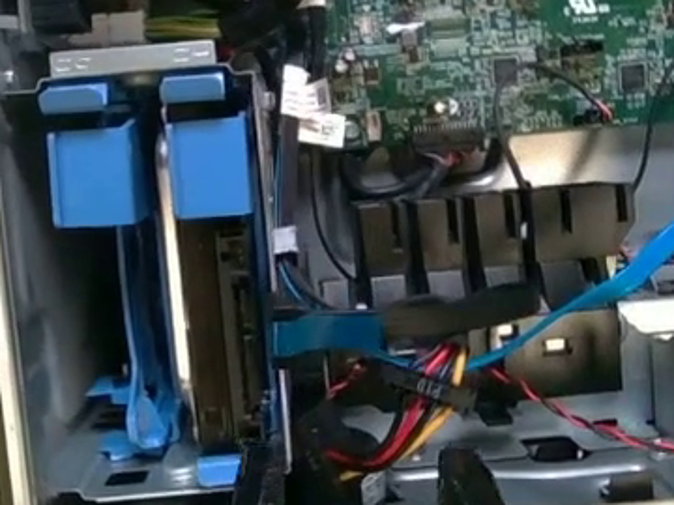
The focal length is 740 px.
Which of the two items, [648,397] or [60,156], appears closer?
[60,156]

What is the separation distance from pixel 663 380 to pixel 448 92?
15.0 centimetres

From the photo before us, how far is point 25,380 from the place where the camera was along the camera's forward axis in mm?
198

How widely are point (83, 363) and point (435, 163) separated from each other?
170mm

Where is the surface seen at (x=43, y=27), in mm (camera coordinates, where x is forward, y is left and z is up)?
(203, 84, 65)

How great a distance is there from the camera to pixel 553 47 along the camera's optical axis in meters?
0.33

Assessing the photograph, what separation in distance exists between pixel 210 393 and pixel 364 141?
0.537 ft

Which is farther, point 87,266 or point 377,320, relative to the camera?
point 87,266

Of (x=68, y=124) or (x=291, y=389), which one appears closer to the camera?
(x=68, y=124)

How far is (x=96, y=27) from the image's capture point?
0.23 meters

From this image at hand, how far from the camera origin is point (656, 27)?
336mm

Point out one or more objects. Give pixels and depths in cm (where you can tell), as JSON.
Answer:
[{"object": "light blue flat cable", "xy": [641, 264]}, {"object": "metal drive cage", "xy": [30, 294], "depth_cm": 21.1}, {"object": "disk", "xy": [206, 294], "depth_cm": 20.6}]

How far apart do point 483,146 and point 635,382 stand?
0.395 ft

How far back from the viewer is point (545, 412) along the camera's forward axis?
27.4cm

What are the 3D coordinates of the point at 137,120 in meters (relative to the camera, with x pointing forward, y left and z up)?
(0.202, 0.056, 0.037)

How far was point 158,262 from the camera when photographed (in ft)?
0.71

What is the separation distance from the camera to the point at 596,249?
27.0cm

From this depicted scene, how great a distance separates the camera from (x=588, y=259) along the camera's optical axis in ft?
0.89
